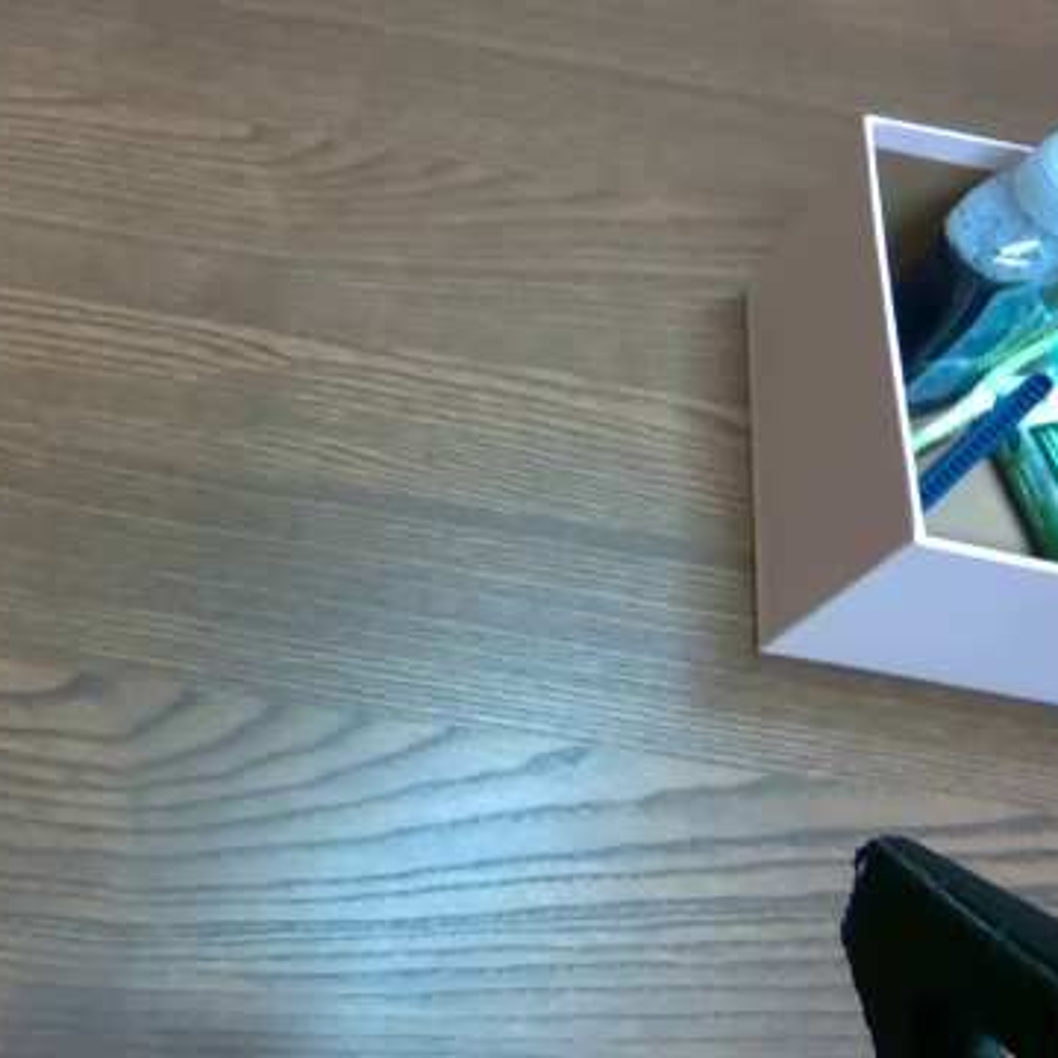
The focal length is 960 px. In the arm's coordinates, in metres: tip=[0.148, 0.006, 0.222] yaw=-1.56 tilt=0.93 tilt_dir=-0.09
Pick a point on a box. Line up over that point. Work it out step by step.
Box: at (918, 598)
Going straight down, the gripper lands at: (285, 964)
Offset right in the image ≈ 0.195 m
Offset up in the image ≈ 0.108 m
Image right, in the arm's axes = (cos(yaw), sin(yaw)) = (cos(-1.56), sin(-1.56)) = (0.011, -1.000)
Image up, in the arm's axes = (-sin(yaw), cos(yaw)) = (1.000, 0.011)
Move = offset right × image right + offset up × image up = 0.195 × (0.011, -1.000) + 0.108 × (1.000, 0.011) = (0.110, -0.194) m
Target = tip + move = (0.148, 0.006) + (0.110, -0.194) = (0.258, -0.188) m
Distance to move = √(0.110² + (-0.194)²) = 0.223 m
Lined up before the move (within 0.02 m)? 0.223 ≥ 0.02, so no
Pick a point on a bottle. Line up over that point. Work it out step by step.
Bottle: at (1047, 221)
Going straight down, the gripper lands at: (285, 964)
Offset right in the image ≈ 0.249 m
Offset up in the image ≈ 0.235 m
Image right, in the arm's axes = (cos(yaw), sin(yaw)) = (cos(-1.56), sin(-1.56)) = (0.011, -1.000)
Image up, in the arm's axes = (-sin(yaw), cos(yaw)) = (1.000, 0.011)
Move = offset right × image right + offset up × image up = 0.249 × (0.011, -1.000) + 0.235 × (1.000, 0.011) = (0.238, -0.246) m
Target = tip + move = (0.148, 0.006) + (0.238, -0.246) = (0.386, -0.240) m
Distance to move = √(0.238² + (-0.246)²) = 0.342 m
Lined up before the move (within 0.02 m)? 0.342 ≥ 0.02, so no
